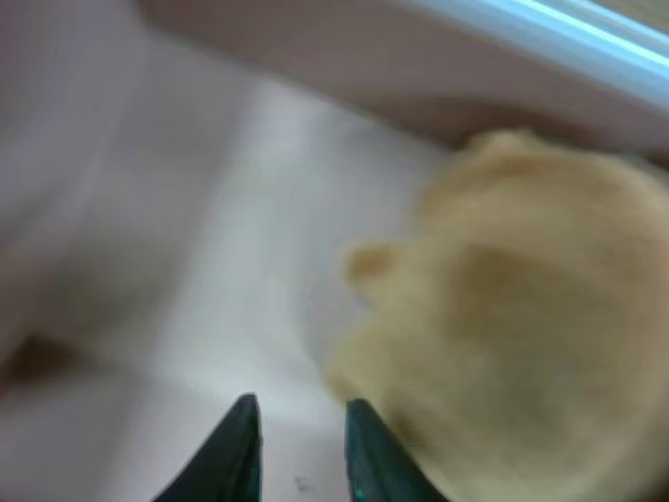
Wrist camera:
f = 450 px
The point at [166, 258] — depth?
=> 16.5 cm
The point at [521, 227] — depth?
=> 11.0 cm
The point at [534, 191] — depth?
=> 11.2 cm
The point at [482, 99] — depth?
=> 12.3 cm
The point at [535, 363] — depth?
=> 10.1 cm
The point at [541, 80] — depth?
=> 10.5 cm
